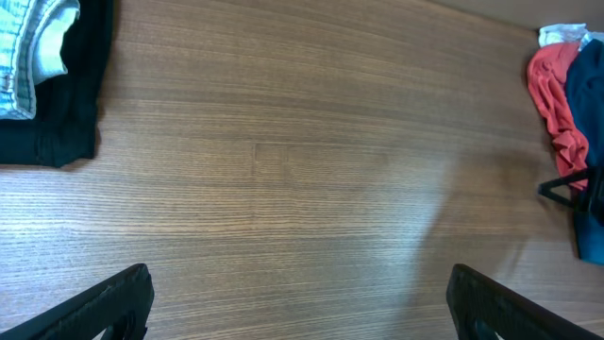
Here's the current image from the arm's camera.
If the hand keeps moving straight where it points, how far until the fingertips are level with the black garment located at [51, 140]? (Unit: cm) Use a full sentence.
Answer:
Ignoring sideways offset, the black garment located at [51, 140] is ahead of the fingertips along the approach axis by 16.8 centimeters.
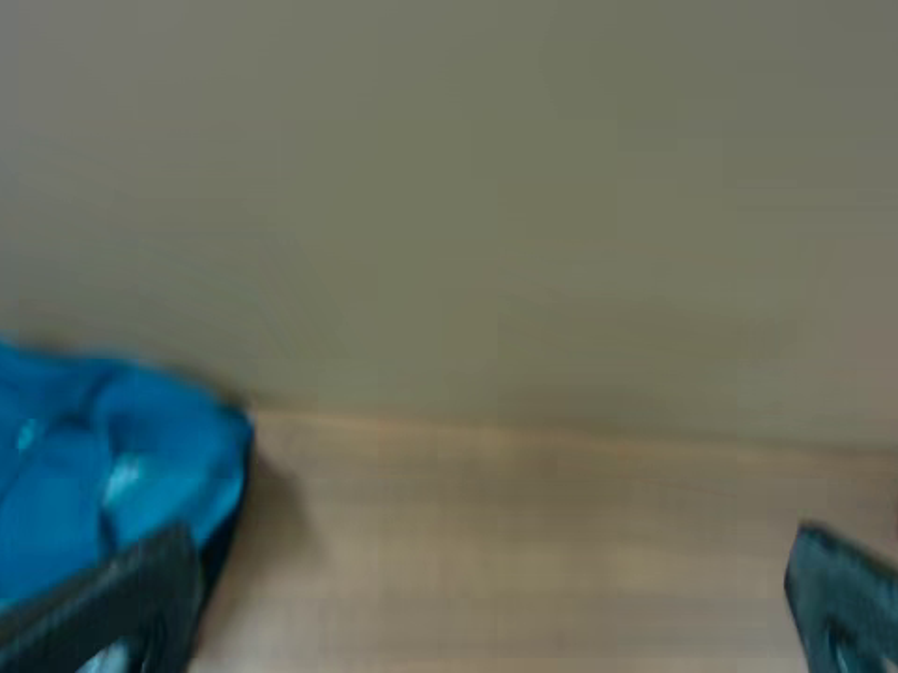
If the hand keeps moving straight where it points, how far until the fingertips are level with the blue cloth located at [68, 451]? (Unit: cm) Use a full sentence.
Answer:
Ignoring sideways offset, the blue cloth is ahead of the fingertips along the approach axis by 27.0 centimeters.
